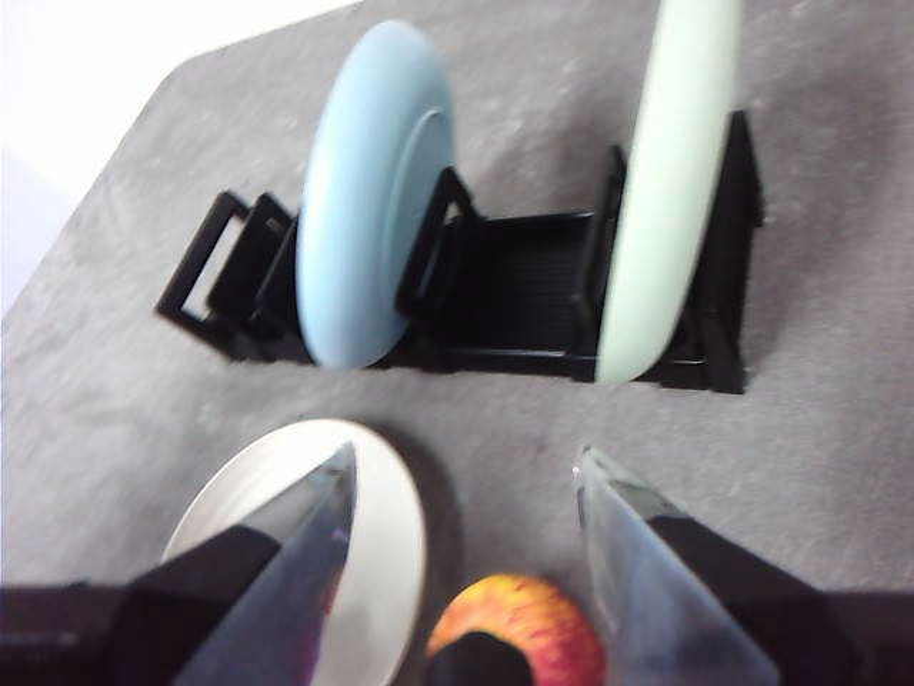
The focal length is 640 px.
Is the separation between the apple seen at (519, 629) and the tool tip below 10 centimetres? No
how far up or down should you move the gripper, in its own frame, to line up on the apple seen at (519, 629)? Down: 12.9 centimetres
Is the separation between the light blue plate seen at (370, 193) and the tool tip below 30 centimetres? Yes
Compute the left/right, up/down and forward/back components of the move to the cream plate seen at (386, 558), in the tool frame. Left: 4.7 centimetres; down: 17.8 centimetres; forward: 18.5 centimetres
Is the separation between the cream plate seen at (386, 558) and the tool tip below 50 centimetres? Yes
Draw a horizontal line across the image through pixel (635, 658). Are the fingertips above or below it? Above
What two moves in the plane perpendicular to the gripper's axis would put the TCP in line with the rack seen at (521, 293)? Right: 3.6 centimetres; down: 5.2 centimetres
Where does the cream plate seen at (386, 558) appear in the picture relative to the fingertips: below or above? Below
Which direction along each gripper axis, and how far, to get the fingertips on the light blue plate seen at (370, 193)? Left: 4.5 centimetres; up: 2.8 centimetres; forward: 18.6 centimetres
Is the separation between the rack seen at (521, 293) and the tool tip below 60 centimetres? Yes
